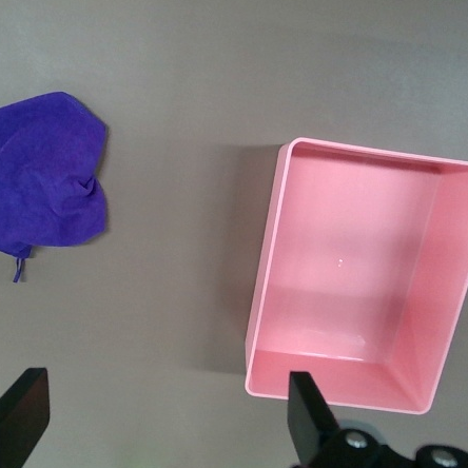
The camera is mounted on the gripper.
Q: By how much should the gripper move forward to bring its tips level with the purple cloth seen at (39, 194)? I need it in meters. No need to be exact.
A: Still 0.37 meters.
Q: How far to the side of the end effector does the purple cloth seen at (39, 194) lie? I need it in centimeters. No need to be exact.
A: Maybe 19 centimeters to the left.
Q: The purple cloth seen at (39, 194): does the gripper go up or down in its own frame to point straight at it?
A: You'd move up.
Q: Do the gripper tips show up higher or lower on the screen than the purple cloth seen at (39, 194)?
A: The gripper tips are lower in the image.
